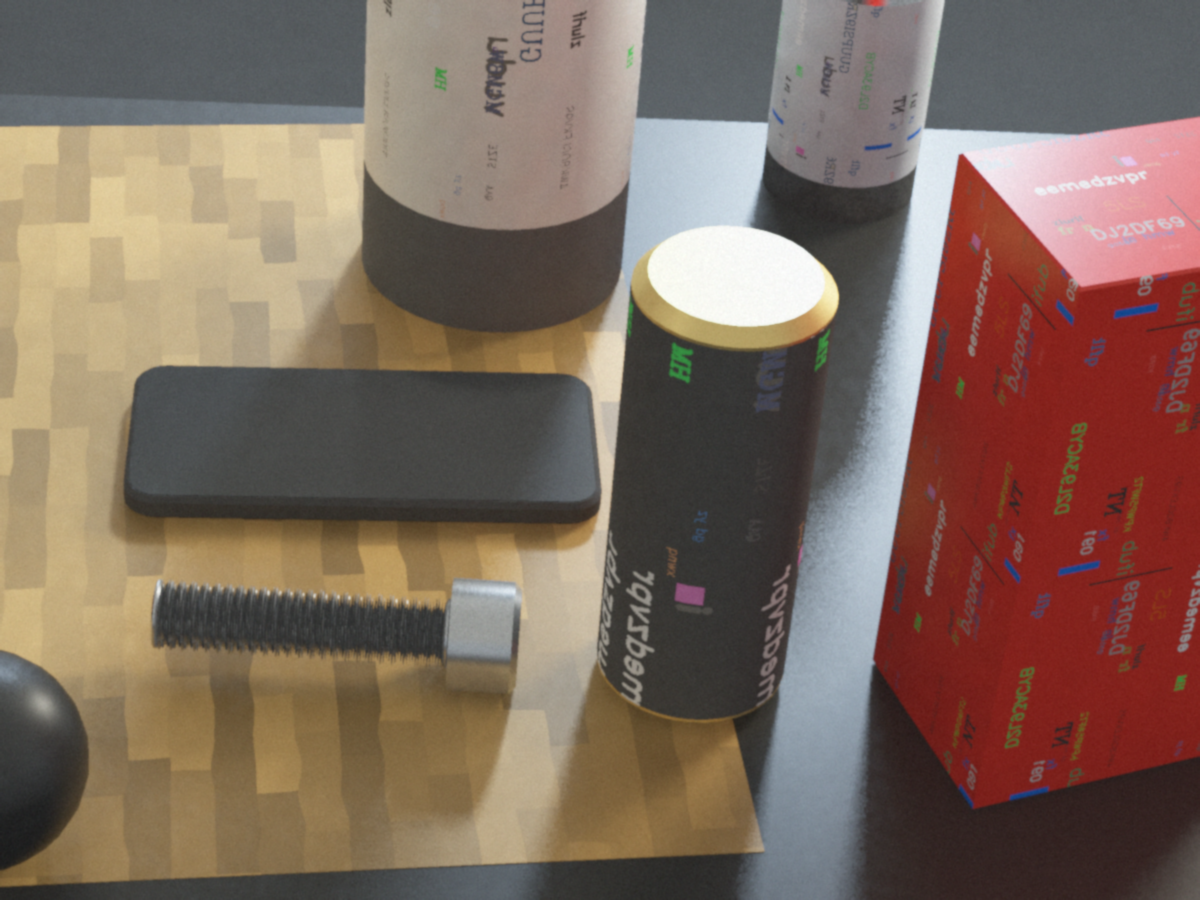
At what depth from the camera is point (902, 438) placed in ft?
2.985

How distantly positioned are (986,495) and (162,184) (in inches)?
14.71

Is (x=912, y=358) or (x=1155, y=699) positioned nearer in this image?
(x=1155, y=699)

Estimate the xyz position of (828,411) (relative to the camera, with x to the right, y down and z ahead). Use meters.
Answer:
(0.073, -0.012, 0.919)

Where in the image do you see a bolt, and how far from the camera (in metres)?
(329, 626), 0.789 metres

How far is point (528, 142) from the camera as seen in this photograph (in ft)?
2.944

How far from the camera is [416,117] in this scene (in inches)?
35.45

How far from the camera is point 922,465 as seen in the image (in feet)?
2.529

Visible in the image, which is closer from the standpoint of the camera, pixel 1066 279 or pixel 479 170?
pixel 1066 279

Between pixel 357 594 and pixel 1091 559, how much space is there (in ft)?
0.715

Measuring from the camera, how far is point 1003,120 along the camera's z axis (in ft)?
9.011

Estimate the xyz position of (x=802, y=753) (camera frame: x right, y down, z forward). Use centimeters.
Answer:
(5.5, 8.3, 79.1)

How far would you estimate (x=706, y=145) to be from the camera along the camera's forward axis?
41.06 inches

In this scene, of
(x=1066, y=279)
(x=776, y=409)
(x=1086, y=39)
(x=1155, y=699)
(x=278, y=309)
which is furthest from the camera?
(x=1086, y=39)

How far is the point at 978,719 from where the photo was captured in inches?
30.12

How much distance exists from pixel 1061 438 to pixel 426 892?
0.652 ft

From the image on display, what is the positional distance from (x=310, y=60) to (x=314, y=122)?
1735 millimetres

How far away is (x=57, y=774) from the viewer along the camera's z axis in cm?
71.0
